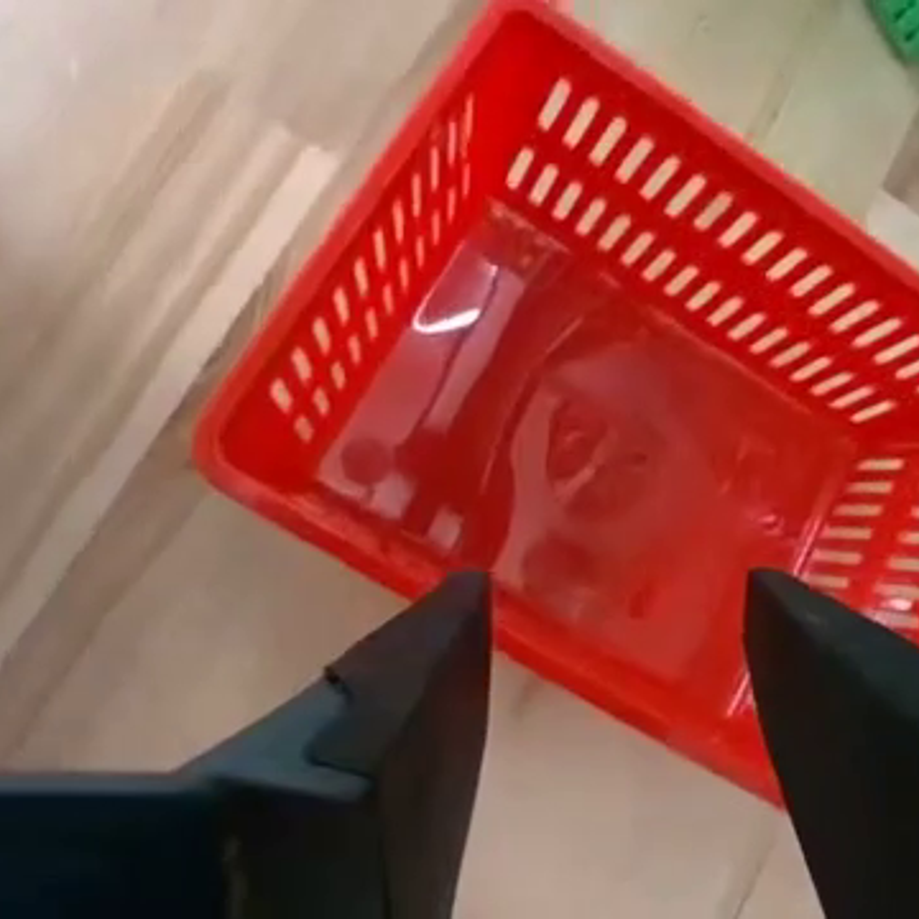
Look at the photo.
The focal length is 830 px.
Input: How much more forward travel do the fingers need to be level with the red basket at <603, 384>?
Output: 4.8 inches.
